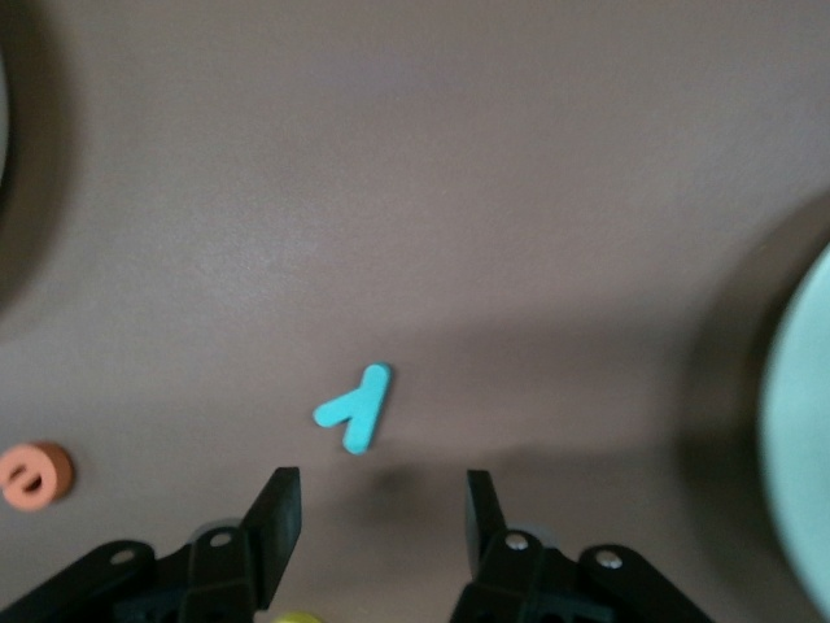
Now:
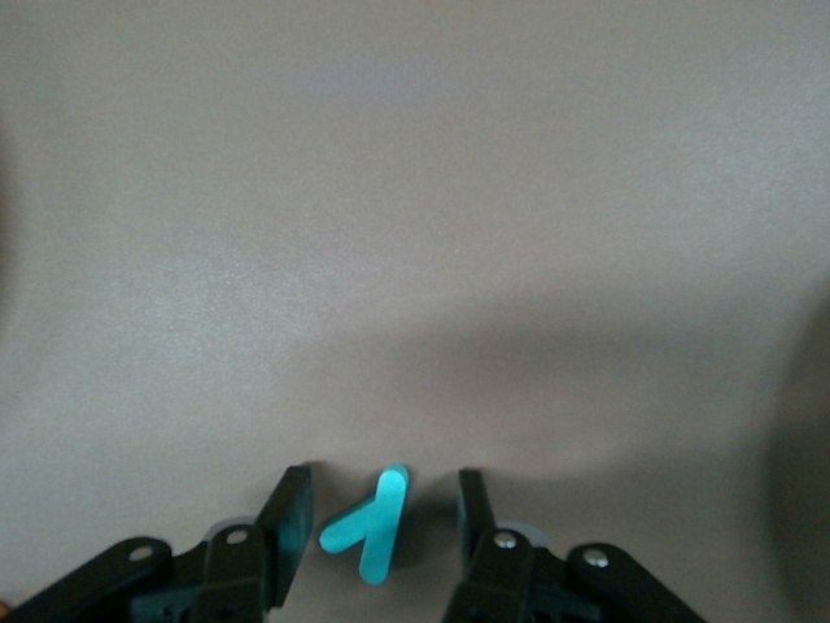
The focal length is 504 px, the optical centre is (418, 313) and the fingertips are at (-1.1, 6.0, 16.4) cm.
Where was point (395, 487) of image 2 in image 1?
[378, 378]
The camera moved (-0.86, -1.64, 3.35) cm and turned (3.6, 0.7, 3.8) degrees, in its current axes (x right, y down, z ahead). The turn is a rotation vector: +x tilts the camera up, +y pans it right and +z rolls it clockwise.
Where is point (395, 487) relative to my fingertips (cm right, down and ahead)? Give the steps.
In image 1: (378, 378)
Lens distortion: small
Without the rotation = (378, 378) rotated by (-3.6, -0.7, -3.8) degrees = (377, 413)
Disparity in y = 413 - 487 = -74 px
Pixels from centre = 413 - 313 = 100 px
Depth = (focal length × move down - pixels from centre × move ahead) / disparity = (504 × (-1.64) - 100 × 3.35) / (-74) = (-826.56 - 335) / (-74) = -1161.56 / (-74) = 15.7 cm
Right of the camera = (x - centre x) × depth / focal length = (395 - 418) × 15.7 / 504 = -0.7 cm
Down from the camera = (y - centre y) × depth / focal length = (487 - 313) × 15.7 / 504 = 5.4 cm
Offset = (right, down, depth) - fingertips = (-0.7, 5.4, 15.7) - (-1.1, 6.0, 16.4) = (0.4, -0.6, -0.7) cm
Between the fingers? yes
